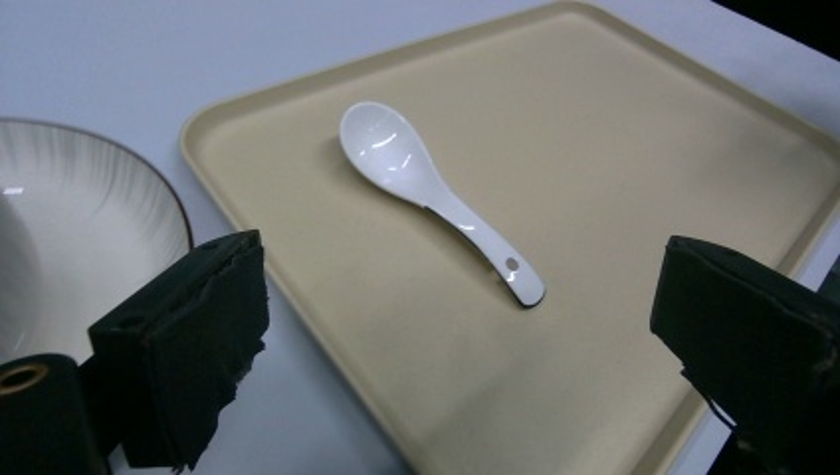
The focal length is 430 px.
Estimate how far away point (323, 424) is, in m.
0.15
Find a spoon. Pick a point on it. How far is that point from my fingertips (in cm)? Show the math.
Where the fingertips would meet: pixel (456, 266), depth ≈ 11.4 cm
Spoon: pixel (436, 198), depth ≈ 21.8 cm
Forward = object depth - fingertip depth = 21.8 - 11.4 = 10.4 cm
Right of the fingertips ≈ -0.1 cm
Down from the fingertips ≈ -2.7 cm
Total distance = √(forward² + right² + down²) = √(10.4² + (-0.1)² + (-2.7)²) = 10.7 cm
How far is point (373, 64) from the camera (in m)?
0.29
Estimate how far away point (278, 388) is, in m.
0.16
